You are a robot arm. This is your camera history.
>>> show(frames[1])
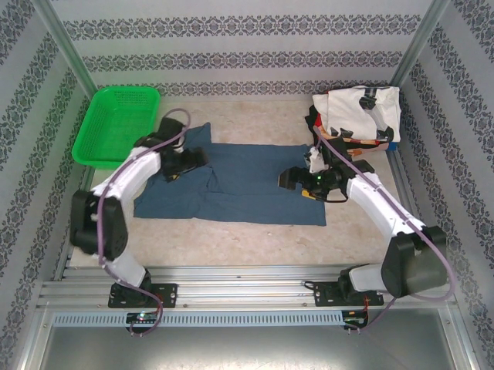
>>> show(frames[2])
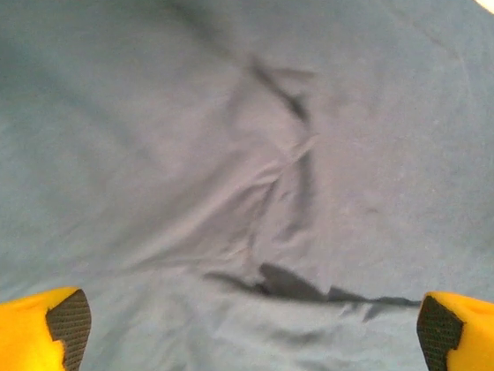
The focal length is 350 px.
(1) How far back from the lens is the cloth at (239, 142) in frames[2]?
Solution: 20.0 cm
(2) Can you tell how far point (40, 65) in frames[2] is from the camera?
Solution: 16.0 cm
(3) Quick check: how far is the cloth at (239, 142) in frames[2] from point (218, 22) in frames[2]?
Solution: 6.5 cm
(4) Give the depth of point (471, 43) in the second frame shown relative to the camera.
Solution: 24.5 cm
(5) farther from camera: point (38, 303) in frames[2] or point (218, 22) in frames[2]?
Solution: point (218, 22) in frames[2]
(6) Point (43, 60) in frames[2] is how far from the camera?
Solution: 16.0 cm
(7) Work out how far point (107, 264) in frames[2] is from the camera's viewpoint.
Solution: 18.8 cm
